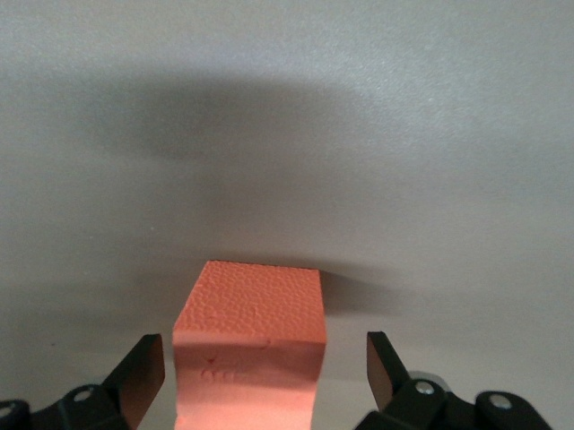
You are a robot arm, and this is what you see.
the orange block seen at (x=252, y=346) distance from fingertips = 37 millimeters
